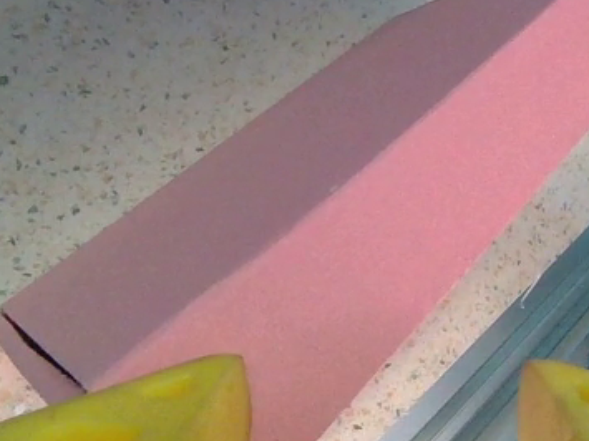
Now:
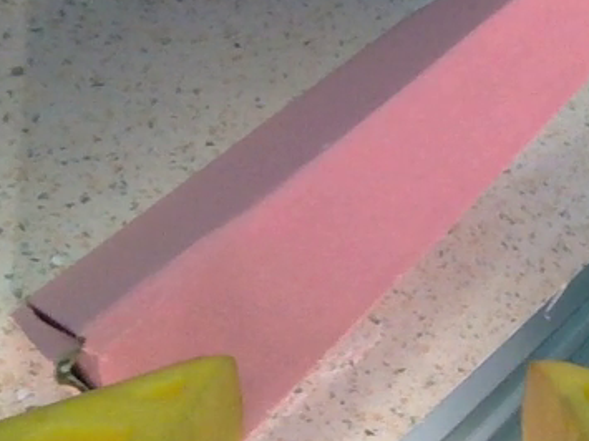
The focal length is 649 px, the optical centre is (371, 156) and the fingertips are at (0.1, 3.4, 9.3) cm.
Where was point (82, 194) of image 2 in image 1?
[72, 206]
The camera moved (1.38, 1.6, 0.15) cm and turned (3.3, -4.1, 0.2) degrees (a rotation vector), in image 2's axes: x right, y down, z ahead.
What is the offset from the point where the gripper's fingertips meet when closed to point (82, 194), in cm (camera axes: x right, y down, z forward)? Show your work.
In image 1: (72, 206)
Lens distortion: small
With the camera's turn undone = (72, 206) rotated by (-3.3, 4.1, -0.2) degrees = (125, 243)
Parallax in y = 243 - 194 = 49 px
Pixels from centre = 243 - 156 = 87 px
Depth = (focal length × move down - pixels from centre × move ahead) / parallax = (649 × 1.6 - 87 × 0.15) / 49 = (1038.4 - 13.05) / 49 = 1025.35 / 49 = 20.9 cm
Right of the camera = (x - centre x) × depth / focal length = (82 - 371) × 20.9 / 649 = -9.3 cm
Down from the camera = (y - centre y) × depth / focal length = (194 - 156) × 20.9 / 649 = 1.2 cm
Offset = (right, down, depth) - fingertips = (-9.3, 1.2, 20.9) - (0.1, 3.4, 9.3) = (-9.4, -2.2, 11.6) cm
Between the fingers? no
